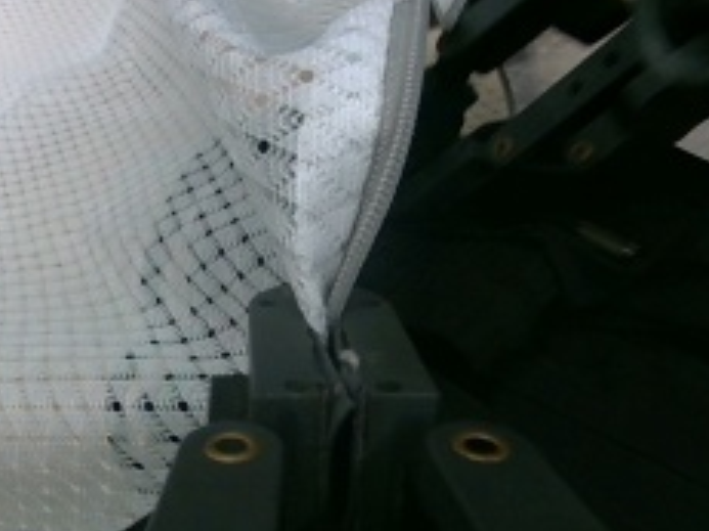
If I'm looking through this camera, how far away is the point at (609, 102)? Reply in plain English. The point at (609, 102) lies at roughly 19.3 cm from the camera.
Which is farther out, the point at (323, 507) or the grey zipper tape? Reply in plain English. Given the point at (323, 507) and the grey zipper tape, the farther one from the lens is the grey zipper tape.
